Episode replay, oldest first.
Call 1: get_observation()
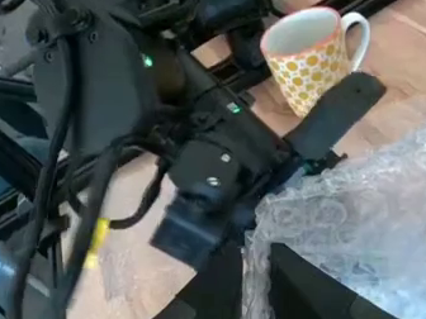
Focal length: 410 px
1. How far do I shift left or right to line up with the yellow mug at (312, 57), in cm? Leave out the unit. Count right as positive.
+7.7
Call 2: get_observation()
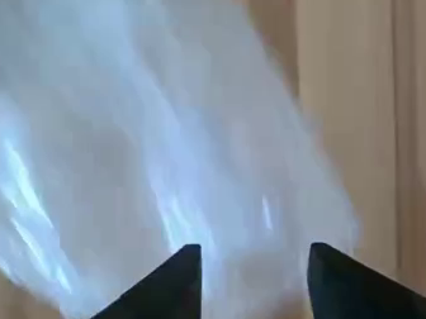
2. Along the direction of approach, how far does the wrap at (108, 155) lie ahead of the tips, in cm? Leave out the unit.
15.5
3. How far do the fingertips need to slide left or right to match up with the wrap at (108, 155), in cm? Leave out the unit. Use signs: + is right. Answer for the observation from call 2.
-8.2
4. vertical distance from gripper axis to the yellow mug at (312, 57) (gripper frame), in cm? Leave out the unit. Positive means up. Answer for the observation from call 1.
+4.0
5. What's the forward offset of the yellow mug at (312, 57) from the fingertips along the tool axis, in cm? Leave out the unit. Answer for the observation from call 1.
32.1
